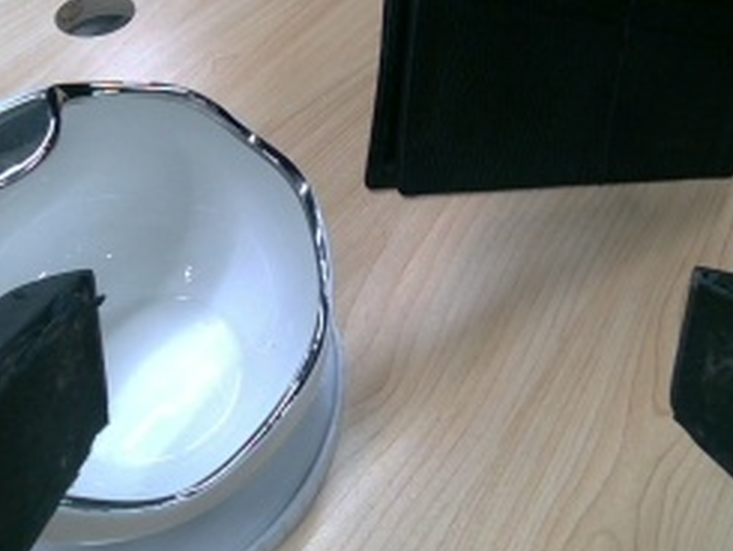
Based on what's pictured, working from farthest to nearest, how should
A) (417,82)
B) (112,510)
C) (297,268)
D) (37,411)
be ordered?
(297,268), (417,82), (112,510), (37,411)

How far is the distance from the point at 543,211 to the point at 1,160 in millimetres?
236

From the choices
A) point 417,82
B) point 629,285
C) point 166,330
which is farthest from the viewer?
point 629,285

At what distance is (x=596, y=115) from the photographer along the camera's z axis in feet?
0.72

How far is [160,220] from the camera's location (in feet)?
0.79

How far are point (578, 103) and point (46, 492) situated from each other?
0.19 metres

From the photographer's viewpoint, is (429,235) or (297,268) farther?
(429,235)

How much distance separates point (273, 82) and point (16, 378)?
0.32 meters

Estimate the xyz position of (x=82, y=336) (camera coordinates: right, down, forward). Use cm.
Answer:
(-3.8, 0.8, 8.3)

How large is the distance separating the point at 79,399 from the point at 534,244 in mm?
250

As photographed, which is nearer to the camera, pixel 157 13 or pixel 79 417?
pixel 79 417

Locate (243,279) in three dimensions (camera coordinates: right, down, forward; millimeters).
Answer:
(-47, 2, 246)

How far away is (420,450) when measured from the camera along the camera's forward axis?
0.798 ft

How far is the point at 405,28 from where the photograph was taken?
0.17 metres

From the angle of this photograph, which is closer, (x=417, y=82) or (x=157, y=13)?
(x=417, y=82)

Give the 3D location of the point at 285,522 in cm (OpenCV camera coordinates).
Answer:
(-2.7, 8.2, 21.6)

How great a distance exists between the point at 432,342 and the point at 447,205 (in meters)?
0.08

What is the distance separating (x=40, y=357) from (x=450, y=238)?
244 mm

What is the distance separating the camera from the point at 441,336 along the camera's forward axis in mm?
272

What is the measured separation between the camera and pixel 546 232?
0.31 meters

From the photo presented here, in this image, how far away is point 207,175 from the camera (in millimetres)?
231

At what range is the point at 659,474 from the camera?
0.801 ft

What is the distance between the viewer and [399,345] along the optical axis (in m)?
0.27
